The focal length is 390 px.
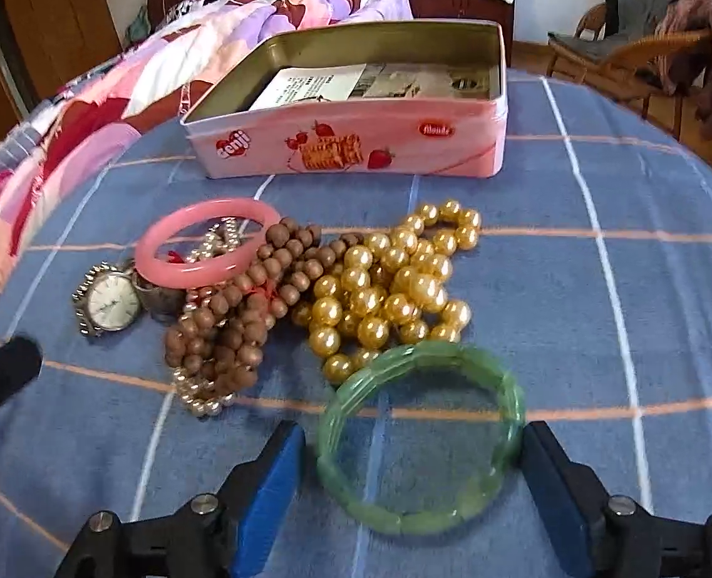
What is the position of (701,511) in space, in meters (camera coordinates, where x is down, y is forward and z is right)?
(0.071, 0.070, 0.111)

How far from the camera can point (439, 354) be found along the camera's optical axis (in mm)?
121

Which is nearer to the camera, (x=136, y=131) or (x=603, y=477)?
(x=603, y=477)

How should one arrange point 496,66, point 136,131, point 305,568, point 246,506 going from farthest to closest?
1. point 136,131
2. point 496,66
3. point 305,568
4. point 246,506

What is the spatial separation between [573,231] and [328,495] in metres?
0.15

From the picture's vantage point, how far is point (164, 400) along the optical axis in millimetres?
146

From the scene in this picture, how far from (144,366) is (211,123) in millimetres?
143

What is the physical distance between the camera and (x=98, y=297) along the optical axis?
0.533 feet

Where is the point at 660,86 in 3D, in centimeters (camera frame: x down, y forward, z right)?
(-59.3, 69.5, 79.5)

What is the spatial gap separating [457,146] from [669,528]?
0.610 feet

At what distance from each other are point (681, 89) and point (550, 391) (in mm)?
1166

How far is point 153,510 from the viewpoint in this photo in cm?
11.5

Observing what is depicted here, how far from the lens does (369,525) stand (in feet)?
0.33

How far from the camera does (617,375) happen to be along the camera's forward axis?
4.48 inches

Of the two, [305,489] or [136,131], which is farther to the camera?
[136,131]

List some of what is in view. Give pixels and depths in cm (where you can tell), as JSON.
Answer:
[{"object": "open pink tin", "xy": [357, 146], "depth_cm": 20.2}, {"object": "gold bead strand", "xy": [394, 287]}, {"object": "blue checked tablecloth", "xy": [689, 334], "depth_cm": 11.3}, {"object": "green bangle", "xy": [421, 438]}, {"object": "pink bangle", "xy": [206, 243]}]

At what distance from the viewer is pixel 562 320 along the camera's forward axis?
0.13 m

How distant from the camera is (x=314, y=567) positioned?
9.6cm
